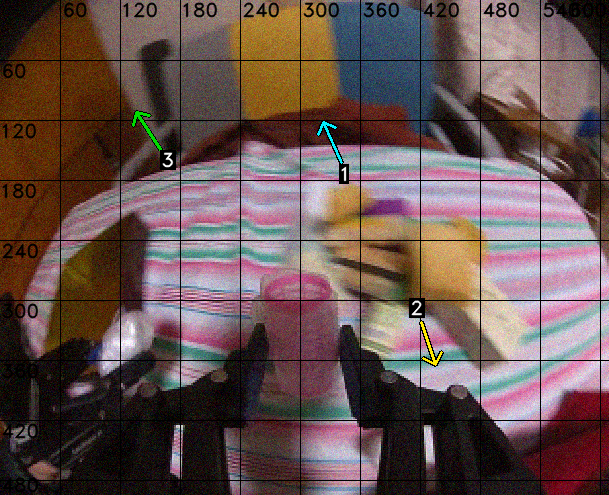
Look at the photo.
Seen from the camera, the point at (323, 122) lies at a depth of 0.679 meters.
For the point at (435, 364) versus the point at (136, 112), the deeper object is the point at (136, 112).
